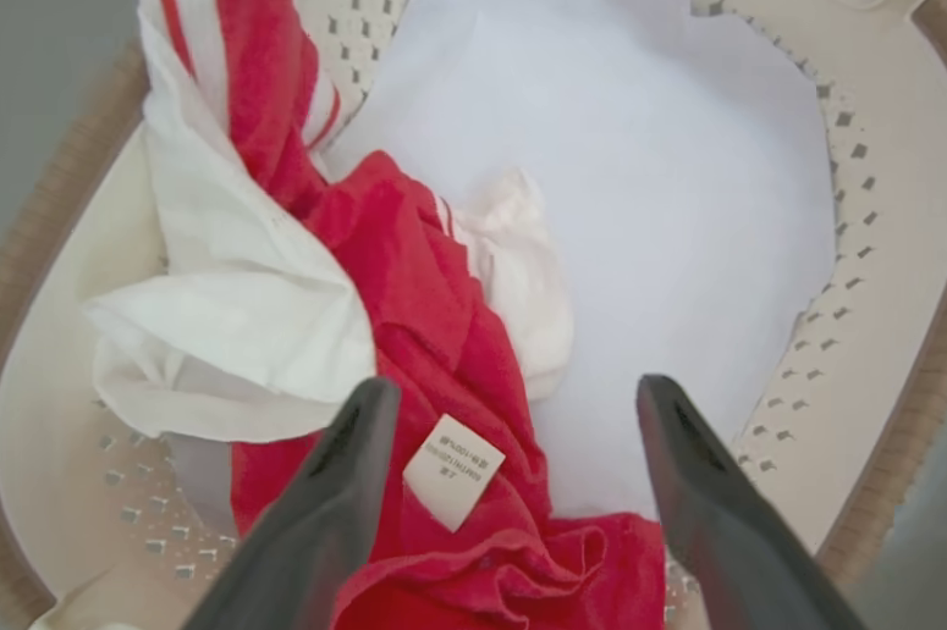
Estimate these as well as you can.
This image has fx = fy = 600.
Where in 3D space is the white label, relative to the camera? Use the camera axes x right, y down, z forward and give the answer in centimeters.
(-1.8, 4.1, 20.2)
